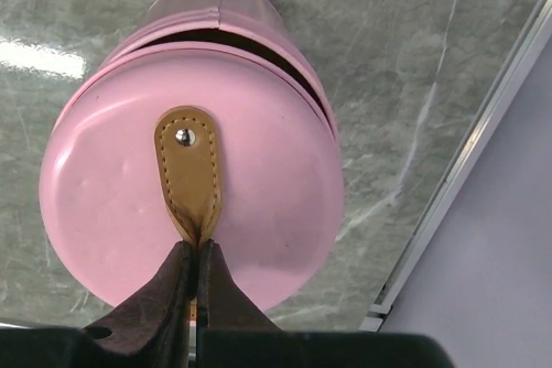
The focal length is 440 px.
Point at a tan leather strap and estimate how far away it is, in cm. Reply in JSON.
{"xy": [186, 132], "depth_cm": 12.7}
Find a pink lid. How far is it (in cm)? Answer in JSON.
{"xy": [110, 229], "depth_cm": 14.8}
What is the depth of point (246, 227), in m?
0.144
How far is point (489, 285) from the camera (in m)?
0.337
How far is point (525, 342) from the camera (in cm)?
29.9
